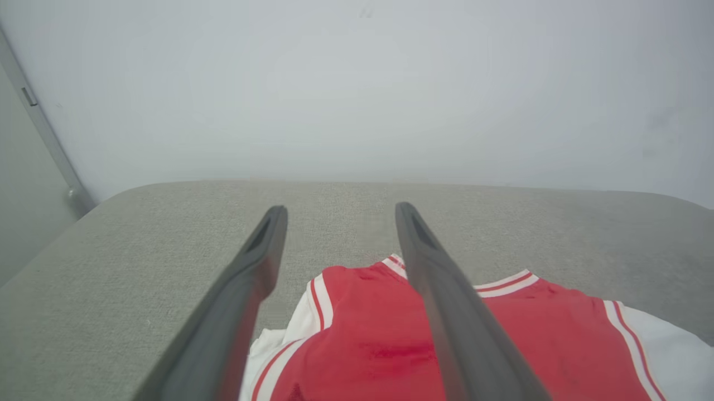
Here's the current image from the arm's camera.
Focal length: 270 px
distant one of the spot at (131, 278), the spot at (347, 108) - the spot at (347, 108)
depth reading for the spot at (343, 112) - 57 centimeters
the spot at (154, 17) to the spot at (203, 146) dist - 24 centimeters
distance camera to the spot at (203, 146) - 59 centimeters
